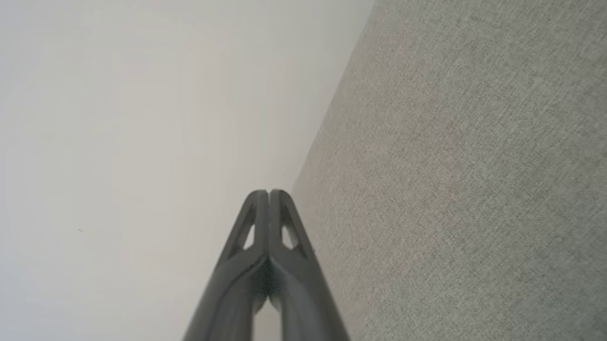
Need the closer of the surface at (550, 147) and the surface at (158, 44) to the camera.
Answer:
The surface at (550, 147)
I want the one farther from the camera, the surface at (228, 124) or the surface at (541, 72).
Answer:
The surface at (228, 124)
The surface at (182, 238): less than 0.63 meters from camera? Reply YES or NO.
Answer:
NO
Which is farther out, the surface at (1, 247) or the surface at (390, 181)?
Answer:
The surface at (1, 247)
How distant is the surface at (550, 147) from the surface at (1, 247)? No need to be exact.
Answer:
0.89 meters
